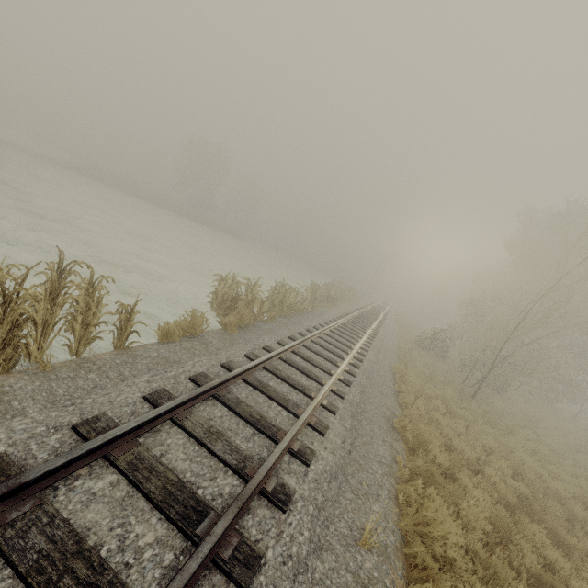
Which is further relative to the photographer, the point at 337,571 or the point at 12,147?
the point at 12,147

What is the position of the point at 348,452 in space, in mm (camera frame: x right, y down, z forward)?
(1031, 2988, 5543)

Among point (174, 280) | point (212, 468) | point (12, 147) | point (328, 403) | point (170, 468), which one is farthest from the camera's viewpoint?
point (12, 147)

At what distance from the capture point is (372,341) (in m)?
15.7

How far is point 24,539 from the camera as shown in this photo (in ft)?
7.43

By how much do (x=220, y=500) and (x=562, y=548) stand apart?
307 inches

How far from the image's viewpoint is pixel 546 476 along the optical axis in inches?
363

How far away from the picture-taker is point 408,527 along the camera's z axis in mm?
4492

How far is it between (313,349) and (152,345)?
5123 mm

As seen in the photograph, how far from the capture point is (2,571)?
6.89 feet

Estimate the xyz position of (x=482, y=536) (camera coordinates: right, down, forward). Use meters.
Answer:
(3.35, 4.29, 5.21)

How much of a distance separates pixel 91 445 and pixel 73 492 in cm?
41

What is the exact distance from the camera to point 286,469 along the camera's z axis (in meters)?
4.24

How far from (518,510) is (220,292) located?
1037 cm

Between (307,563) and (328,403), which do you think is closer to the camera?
(307,563)

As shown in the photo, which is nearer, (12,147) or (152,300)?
(152,300)

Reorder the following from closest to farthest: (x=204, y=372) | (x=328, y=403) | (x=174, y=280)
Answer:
1. (x=204, y=372)
2. (x=328, y=403)
3. (x=174, y=280)

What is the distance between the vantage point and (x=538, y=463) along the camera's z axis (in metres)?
10.4

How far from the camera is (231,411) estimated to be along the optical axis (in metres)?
4.91

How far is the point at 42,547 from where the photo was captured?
7.45ft

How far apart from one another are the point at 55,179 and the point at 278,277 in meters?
20.3

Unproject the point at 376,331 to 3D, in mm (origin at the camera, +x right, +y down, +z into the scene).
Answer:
(5410, 2448, 19344)
